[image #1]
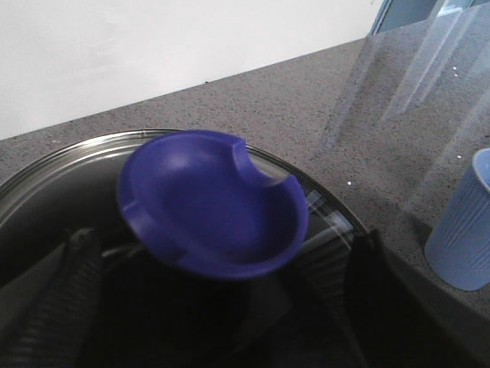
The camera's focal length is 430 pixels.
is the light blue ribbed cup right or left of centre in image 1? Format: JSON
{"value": "right"}
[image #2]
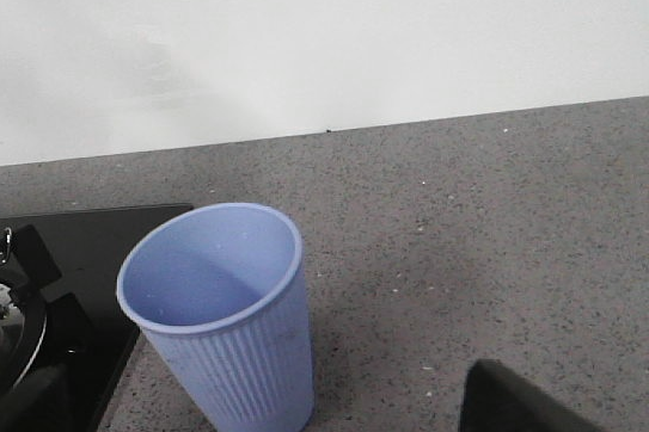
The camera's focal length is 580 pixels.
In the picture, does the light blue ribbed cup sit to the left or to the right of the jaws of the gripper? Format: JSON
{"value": "left"}
